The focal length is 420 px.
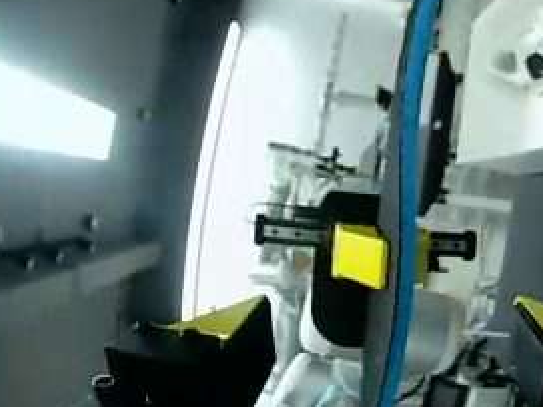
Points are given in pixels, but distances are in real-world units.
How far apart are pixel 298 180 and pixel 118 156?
3.330 meters

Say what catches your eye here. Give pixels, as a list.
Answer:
- insole [406, 184]

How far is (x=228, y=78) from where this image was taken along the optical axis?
5.029 metres

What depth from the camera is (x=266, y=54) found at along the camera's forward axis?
5018mm

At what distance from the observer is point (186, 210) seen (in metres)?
5.213

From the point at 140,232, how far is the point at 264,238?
17.147 feet

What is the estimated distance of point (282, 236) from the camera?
0.271 meters

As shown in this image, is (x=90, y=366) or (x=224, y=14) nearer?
(x=90, y=366)

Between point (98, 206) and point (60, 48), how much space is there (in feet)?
5.646

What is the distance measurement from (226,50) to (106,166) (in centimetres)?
200.9

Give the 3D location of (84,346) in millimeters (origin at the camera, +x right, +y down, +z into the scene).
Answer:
(-2093, 1531, 4088)

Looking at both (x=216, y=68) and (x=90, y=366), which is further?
(x=216, y=68)

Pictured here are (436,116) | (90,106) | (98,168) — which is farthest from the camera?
(98,168)

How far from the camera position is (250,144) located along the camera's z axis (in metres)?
5.116

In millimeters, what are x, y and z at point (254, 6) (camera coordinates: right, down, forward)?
(-322, -2449, 4989)

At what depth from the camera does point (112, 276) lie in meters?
3.929

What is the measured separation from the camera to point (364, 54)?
482.0 cm

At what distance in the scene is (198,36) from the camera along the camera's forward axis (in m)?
5.030
